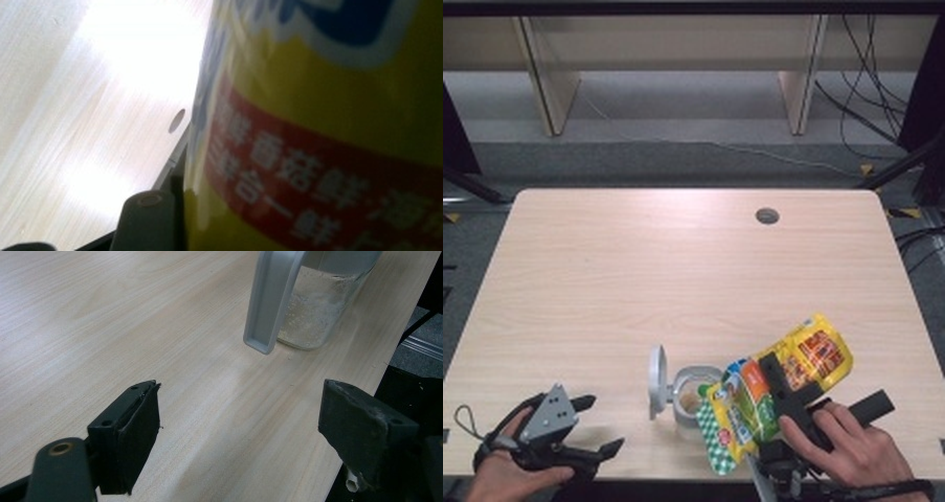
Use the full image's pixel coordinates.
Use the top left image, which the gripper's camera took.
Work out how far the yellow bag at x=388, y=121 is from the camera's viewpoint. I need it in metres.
Around 0.044 m.
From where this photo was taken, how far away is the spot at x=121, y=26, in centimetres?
Roughly 25.6 cm.
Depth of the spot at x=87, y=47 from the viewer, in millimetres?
I'd say 230 mm.
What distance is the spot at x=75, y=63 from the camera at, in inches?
The depth is 9.0 in.
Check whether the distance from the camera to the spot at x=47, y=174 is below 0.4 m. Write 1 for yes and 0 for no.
1
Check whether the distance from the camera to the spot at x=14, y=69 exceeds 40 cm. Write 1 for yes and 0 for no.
0
